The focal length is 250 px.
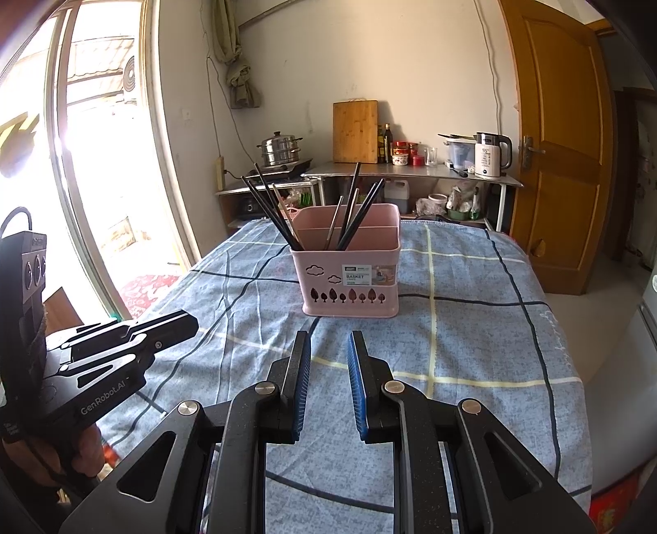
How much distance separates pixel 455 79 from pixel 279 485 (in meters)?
1.895

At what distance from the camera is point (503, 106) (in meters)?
1.040

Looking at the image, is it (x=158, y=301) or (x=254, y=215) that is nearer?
(x=158, y=301)

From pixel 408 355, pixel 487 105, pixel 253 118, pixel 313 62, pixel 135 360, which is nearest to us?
pixel 135 360

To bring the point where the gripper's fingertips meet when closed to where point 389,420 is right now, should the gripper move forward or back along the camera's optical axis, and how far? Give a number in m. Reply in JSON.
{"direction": "back", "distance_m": 0.062}

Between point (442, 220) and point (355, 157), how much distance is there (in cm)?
70.3

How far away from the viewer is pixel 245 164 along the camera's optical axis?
1.727 m

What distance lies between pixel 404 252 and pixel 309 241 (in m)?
0.235

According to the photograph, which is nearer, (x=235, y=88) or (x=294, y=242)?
(x=294, y=242)

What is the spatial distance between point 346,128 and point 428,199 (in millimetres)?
709

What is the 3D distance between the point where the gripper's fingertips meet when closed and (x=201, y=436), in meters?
0.081

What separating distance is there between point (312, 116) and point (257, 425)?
187.1 cm

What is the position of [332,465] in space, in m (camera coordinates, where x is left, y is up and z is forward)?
(-0.005, -0.180, 0.191)

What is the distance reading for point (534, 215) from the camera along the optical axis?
106.5cm

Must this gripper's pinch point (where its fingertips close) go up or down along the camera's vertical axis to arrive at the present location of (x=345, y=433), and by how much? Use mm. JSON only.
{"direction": "down", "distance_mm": 123}

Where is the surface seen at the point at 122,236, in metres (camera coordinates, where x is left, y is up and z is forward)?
(3.257, 0.627, 3.020)

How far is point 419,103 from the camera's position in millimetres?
1259

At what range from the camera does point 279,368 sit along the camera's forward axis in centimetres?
9.5

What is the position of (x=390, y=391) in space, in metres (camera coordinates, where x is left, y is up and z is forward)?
(-0.021, -0.038, 0.076)

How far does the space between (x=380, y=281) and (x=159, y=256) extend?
2836mm

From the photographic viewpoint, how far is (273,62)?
1330 millimetres

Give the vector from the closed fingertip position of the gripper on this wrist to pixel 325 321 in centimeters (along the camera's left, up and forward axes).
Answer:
(0.4, -3.0, 23.6)

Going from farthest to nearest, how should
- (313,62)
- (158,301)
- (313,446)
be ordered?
(313,62), (158,301), (313,446)

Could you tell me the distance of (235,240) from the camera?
673mm

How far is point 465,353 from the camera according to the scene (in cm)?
27.3

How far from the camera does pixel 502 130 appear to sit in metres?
1.135

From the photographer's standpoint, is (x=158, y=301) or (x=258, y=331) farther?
(x=158, y=301)
